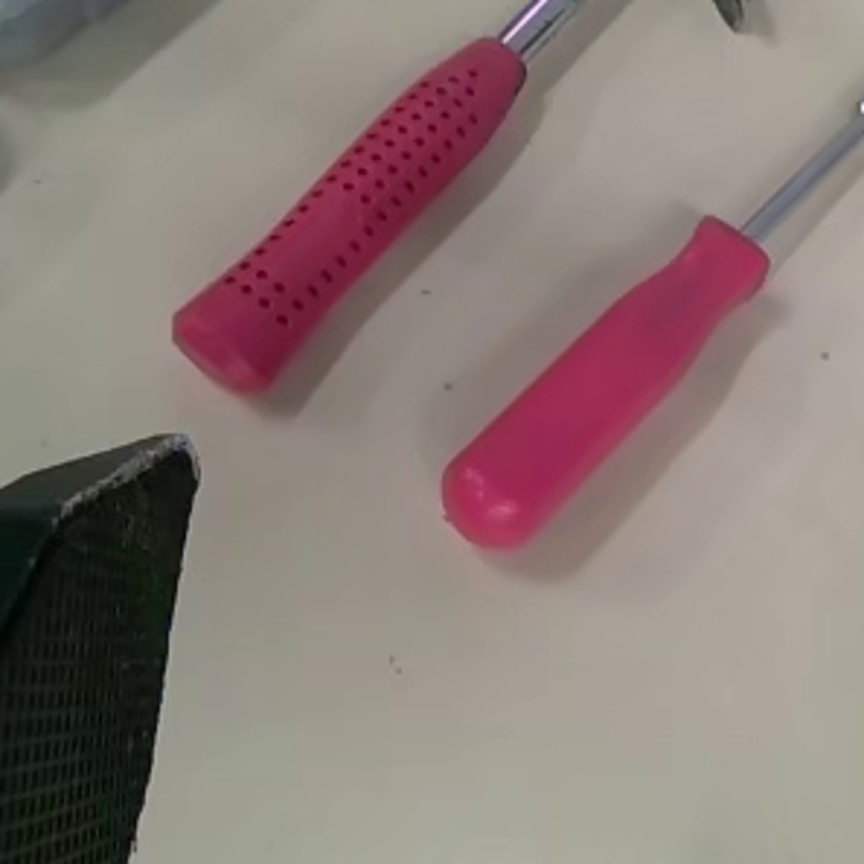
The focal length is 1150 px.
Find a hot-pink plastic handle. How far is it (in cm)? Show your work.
Position in the image: (254, 318)
Opposite edges: (323, 176), (391, 244)
Size in pixels = sqrt((391 - 323)^2 + (244 - 176)^2) = 96 px
Real size ≈ 1.9 cm
Depth = focal length * real size / size in pixels = 1150 * 1.9 / 96 = 22.8 cm
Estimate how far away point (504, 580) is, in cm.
21.0
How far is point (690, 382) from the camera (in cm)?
23.0
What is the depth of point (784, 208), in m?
0.250
